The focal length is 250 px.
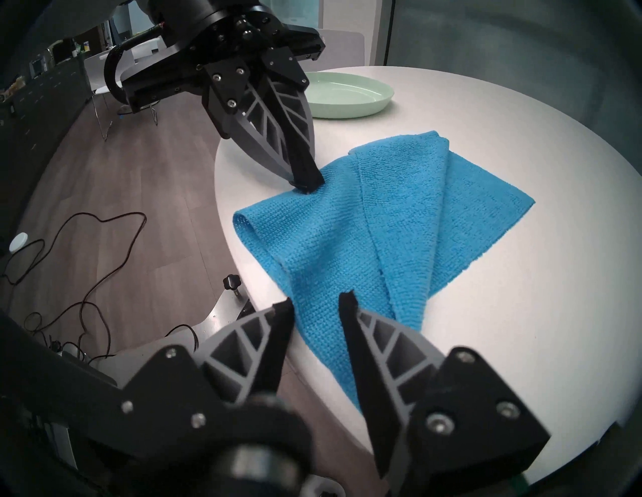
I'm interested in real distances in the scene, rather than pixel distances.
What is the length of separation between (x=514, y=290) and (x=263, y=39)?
22.0cm

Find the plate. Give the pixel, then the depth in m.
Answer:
[347, 95], 0.363 m

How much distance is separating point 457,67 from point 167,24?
3.616 feet

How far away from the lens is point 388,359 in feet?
0.252

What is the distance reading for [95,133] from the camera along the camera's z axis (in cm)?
211.7

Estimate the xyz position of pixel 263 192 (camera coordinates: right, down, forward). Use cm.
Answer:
(-4.2, -3.9, 18.7)

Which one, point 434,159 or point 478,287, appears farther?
point 434,159

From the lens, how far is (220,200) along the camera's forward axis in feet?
0.589

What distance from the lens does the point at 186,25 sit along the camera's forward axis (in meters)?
0.119

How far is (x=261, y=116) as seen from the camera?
15.0 centimetres

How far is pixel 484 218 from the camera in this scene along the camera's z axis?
173 mm

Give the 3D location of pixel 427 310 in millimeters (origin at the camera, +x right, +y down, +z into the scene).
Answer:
(58, 35, 124)

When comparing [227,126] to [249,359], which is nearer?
[249,359]

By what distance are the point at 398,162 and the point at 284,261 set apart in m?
0.137

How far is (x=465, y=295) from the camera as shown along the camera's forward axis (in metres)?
0.129

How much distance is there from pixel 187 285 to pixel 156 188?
0.847 meters

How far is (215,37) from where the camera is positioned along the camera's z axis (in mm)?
126

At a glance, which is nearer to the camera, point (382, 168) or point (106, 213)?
point (382, 168)
